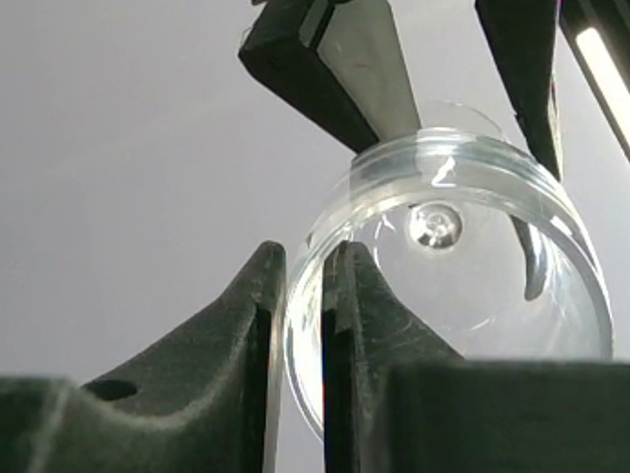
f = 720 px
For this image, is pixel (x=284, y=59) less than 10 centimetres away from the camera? No.
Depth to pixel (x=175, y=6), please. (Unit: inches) 26.0 inches.
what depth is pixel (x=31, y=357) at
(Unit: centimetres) 62.0 centimetres.
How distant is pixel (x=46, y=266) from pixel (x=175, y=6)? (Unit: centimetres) 26.2 centimetres.
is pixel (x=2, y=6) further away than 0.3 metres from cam Yes.
